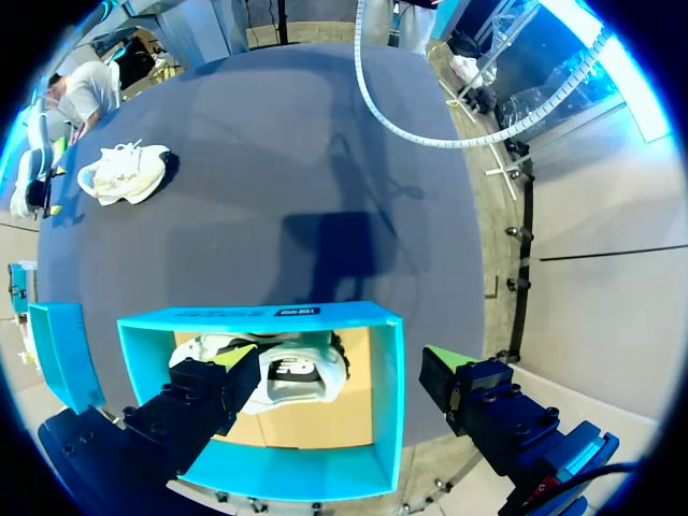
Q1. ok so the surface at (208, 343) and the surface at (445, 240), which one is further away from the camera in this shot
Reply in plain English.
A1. Of the surface at (208, 343) and the surface at (445, 240), the one with the larger depth is the surface at (445, 240).

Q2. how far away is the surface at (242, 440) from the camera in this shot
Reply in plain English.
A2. Seen from the camera, the surface at (242, 440) lies at a depth of 0.316 meters.

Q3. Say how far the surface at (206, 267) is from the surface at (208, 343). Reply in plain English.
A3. The straight-line distance between the surface at (206, 267) and the surface at (208, 343) is 0.131 meters.

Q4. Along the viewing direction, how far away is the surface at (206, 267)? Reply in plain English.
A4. Relative to the camera, the surface at (206, 267) sits at a depth of 0.338 meters.

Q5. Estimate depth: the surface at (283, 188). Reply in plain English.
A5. Measured from the camera, the surface at (283, 188) is 0.357 meters away.

